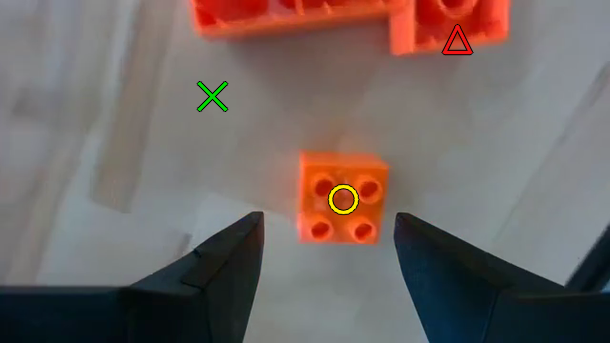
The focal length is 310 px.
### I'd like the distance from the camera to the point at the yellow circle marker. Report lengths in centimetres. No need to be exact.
12 centimetres

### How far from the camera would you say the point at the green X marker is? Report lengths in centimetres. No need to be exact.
13 centimetres

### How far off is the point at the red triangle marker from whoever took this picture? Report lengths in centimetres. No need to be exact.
10 centimetres

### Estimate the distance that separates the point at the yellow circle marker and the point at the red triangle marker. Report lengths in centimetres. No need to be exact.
7 centimetres

